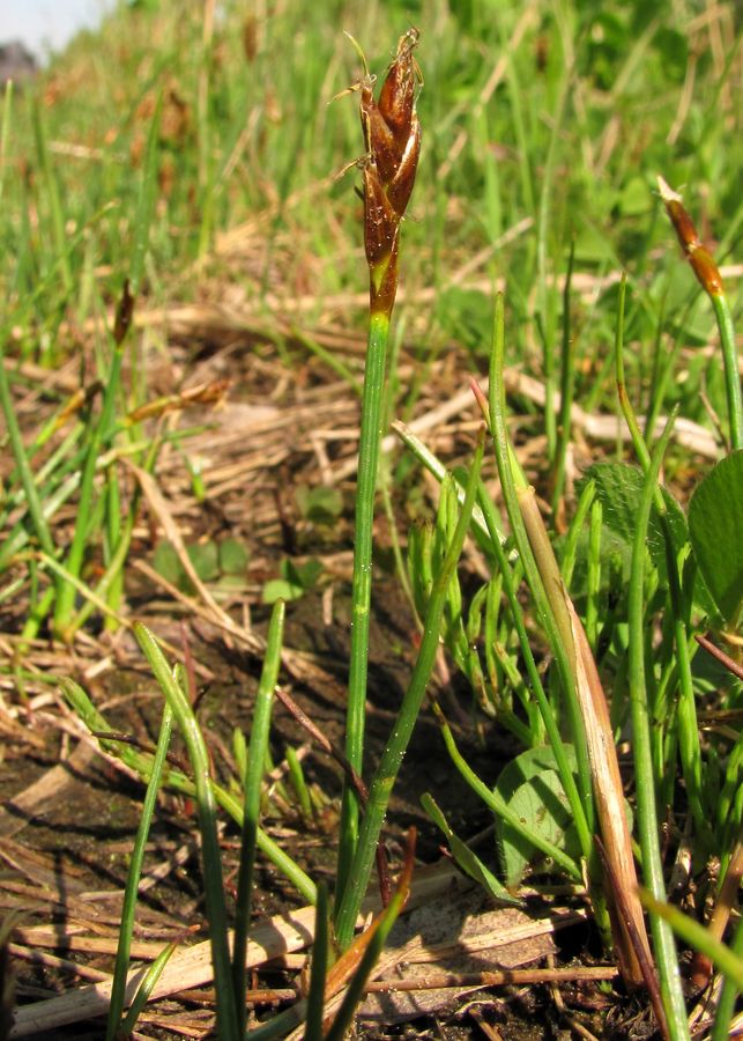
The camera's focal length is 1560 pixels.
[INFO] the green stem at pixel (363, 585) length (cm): 4.7
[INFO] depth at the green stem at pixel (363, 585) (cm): 12.5
